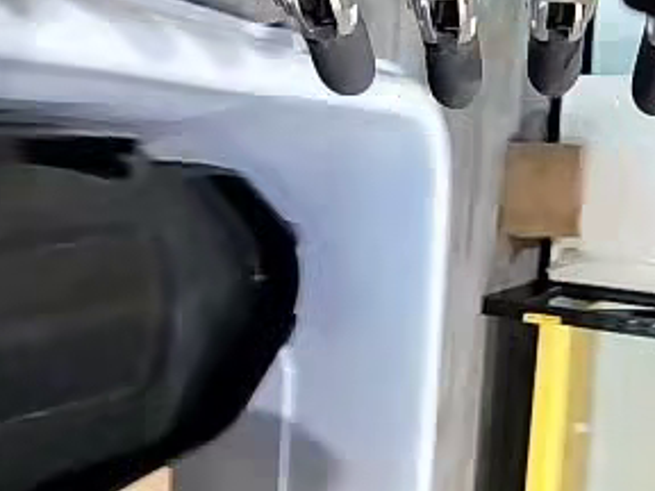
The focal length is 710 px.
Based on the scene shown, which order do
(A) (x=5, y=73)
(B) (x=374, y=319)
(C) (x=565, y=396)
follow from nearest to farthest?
(A) (x=5, y=73), (B) (x=374, y=319), (C) (x=565, y=396)

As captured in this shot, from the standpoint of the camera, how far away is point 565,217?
3.875 feet

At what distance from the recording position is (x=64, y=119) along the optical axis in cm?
20.6

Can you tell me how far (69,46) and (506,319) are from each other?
1133 millimetres

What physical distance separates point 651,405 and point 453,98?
1172 millimetres

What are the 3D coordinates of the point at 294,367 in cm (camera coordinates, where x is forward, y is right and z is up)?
(27.7, -1.1, -4.6)

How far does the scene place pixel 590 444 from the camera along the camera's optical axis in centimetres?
120.9

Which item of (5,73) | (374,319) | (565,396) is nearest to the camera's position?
(5,73)

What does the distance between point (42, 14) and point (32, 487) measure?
4.98 inches

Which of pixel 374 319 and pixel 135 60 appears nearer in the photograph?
pixel 135 60

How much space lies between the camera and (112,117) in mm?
209

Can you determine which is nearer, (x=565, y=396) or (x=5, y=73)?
(x=5, y=73)

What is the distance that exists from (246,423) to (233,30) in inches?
5.86

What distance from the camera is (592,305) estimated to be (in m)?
1.19

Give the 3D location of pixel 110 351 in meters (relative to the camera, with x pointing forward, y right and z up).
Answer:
(0.233, -0.062, -0.032)

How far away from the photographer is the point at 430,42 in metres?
0.15

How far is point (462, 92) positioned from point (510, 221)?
42.81 inches

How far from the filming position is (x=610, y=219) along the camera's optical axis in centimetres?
128.5

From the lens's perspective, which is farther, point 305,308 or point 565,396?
point 565,396

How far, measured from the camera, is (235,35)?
0.671 ft

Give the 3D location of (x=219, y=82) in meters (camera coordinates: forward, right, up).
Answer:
(0.200, -0.027, 0.043)

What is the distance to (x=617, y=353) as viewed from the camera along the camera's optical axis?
47.12 inches

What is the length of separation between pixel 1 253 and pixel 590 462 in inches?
47.53
